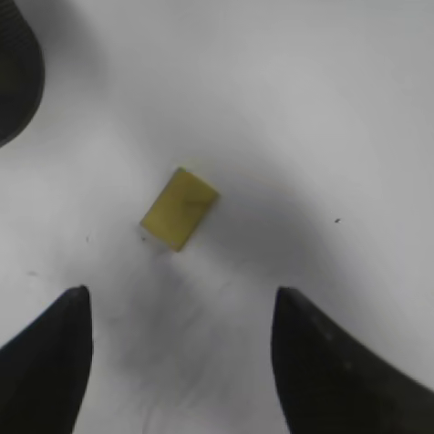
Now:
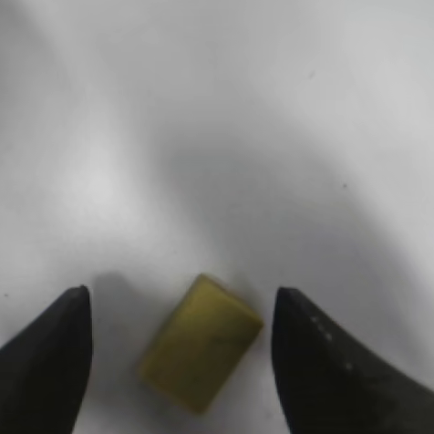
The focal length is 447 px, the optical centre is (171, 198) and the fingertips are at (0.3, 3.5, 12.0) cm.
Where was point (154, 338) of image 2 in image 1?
[150, 209]
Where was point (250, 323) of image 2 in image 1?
[209, 192]
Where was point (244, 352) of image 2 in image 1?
[206, 212]
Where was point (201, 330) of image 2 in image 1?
[178, 197]
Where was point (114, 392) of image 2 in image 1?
[124, 245]
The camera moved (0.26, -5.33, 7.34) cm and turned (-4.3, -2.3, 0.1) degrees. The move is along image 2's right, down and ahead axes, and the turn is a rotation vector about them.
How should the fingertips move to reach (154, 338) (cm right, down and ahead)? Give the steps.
Match in image 1: (150, 209)
Lens distortion: small
With the camera's turn undone = (150, 209) rotated by (4.3, 2.3, -0.1) degrees = (168, 175)
Parallax in y = 175 − 338 = -163 px
Pixels from centre = 175 − 198 = -23 px
Depth = (focal length × move down − pixels from centre × move ahead) / parallax = (447 × (-5.33) − (-23) × 7.34) / (-163) = (-2382.51 − (-168.82)) / (-163) = -2213.69 / (-163) = 13.6 cm
Right of the camera = (x − centre x) × depth / focal length = (154 − 171) × 13.6 / 447 = -0.5 cm
Down from the camera = (y − centre y) × depth / focal length = (338 − 198) × 13.6 / 447 = 4.3 cm
From the fingertips = (right, down, depth) − fingertips = (-0.5, 4.3, 13.6) − (0.3, 3.5, 12.0) = (-0.8, 0.8, 1.6) cm
Between the fingers? maybe
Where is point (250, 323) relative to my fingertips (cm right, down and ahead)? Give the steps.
Match in image 1: (209, 192)
Lens distortion: small
With the camera's turn undone = (209, 192) rotated by (4.3, 2.3, -0.1) degrees = (227, 158)
Parallax in y = 158 − 323 = -165 px
Pixels from centre = 158 − 198 = -40 px
Depth = (focal length × move down − pixels from centre × move ahead) / parallax = (447 × (-5.33) − (-40) × 7.34) / (-165) = (-2382.51 − (-293.6)) / (-165) = -2088.91 / (-165) = 12.7 cm
Right of the camera = (x − centre x) × depth / focal length = (250 − 171) × 12.7 / 447 = 2.2 cm
Down from the camera = (y − centre y) × depth / focal length = (323 − 198) × 12.7 / 447 = 3.6 cm
From the fingertips = (right, down, depth) − fingertips = (2.2, 3.6, 12.7) − (0.3, 3.5, 12.0) = (1.9, 0.1, 0.7) cm
Between the fingers? maybe
